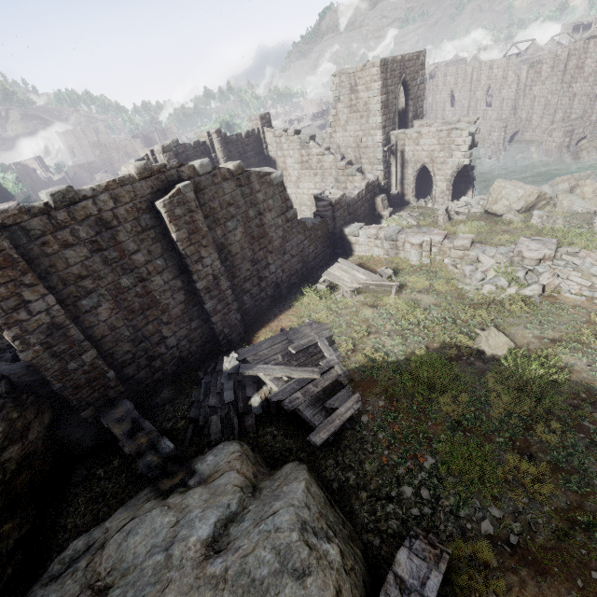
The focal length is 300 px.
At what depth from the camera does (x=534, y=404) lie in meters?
7.56

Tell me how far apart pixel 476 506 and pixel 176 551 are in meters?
6.03

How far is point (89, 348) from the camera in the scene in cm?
885

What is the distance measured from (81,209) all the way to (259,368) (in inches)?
265

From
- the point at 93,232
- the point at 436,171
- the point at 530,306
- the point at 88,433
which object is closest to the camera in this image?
the point at 93,232

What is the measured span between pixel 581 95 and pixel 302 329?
145 feet

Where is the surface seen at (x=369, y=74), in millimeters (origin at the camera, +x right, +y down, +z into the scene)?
(4961, -15595, 20750)

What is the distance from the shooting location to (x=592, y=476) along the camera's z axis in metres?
6.26

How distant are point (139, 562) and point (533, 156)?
49118mm

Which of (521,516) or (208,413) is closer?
(521,516)

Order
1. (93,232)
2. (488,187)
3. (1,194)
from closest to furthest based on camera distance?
1. (93,232)
2. (488,187)
3. (1,194)

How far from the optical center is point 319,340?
37.6 feet

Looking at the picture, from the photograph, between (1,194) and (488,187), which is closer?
(488,187)

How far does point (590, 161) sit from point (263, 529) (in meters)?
42.3

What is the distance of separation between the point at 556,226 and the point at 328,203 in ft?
37.9

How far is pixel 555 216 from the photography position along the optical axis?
1551cm

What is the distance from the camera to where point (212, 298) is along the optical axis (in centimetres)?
1171

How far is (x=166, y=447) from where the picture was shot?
7914 mm

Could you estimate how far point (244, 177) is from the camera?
476 inches

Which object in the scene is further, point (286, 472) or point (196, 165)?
point (196, 165)

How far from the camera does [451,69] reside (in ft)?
160

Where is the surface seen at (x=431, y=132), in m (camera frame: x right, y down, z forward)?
(9.27, -11.54, 20.81)

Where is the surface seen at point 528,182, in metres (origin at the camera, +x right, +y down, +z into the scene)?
(23.48, -11.86, 30.48)
